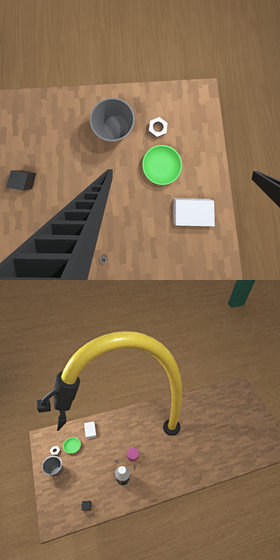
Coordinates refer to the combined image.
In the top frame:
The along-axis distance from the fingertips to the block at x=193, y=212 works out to 230 mm.
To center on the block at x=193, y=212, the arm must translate right.
